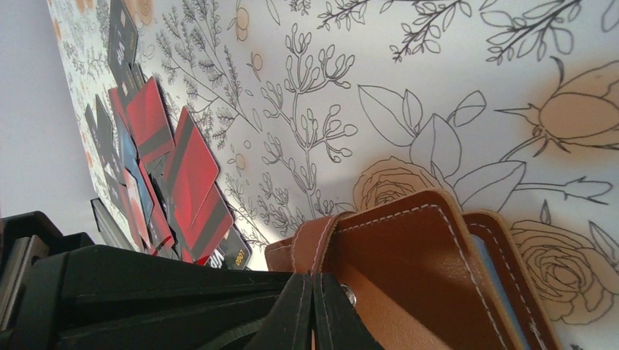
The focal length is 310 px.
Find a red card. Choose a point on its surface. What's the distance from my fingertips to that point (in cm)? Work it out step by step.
Where the fingertips would meet: pixel (317, 289), depth ≈ 9.5 cm
Red card: pixel (149, 127), depth ≈ 25.4 cm
Ahead = object depth - fingertip depth = 25.4 - 9.5 = 15.9 cm
Right of the fingertips ≈ -13.3 cm
Down from the fingertips ≈ -7.5 cm
Total distance = sqrt(ahead^2 + right^2 + down^2) = sqrt(15.9^2 + (-13.3)^2 + (-7.5)^2) = 22.0 cm
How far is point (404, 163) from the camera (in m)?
0.10
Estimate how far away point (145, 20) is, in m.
0.21
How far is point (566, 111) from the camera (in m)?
0.07
